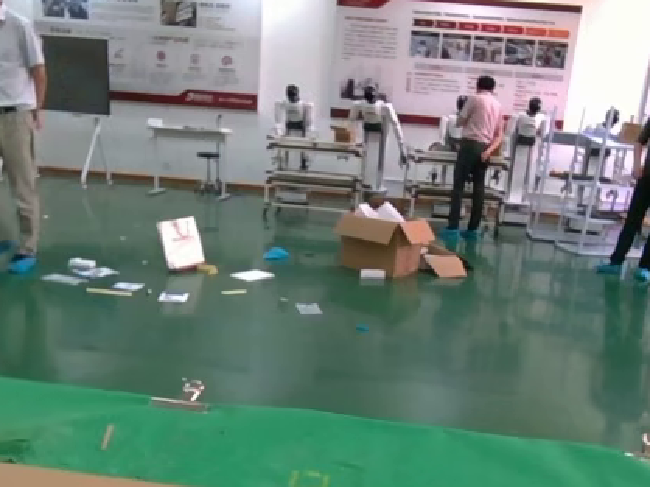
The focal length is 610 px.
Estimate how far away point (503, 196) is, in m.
5.653
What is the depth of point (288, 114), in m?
6.187
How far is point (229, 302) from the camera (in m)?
3.688
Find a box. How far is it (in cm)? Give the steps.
Pixel: (373, 243)
Edge pixels: (341, 242), (420, 249)
Size in the image = sqrt((420 - 341)^2 + (249 - 242)^2) = 79 px
Real size ≈ 58.6 cm
Depth = focal length * real size / size in the image = 610 * 58.6 / 79 = 452.5 cm
